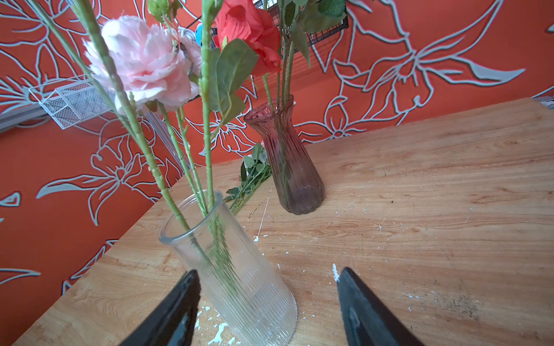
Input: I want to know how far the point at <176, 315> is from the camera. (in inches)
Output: ~2.7 inches.
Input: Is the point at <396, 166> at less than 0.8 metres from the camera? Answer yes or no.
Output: Yes.
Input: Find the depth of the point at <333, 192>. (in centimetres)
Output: ~42.9 centimetres.
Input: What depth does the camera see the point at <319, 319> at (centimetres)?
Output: ~25.3 centimetres.
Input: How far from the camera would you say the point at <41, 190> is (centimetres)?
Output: ~57.0 centimetres.
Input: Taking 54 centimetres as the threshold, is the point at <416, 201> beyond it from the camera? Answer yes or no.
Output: No.
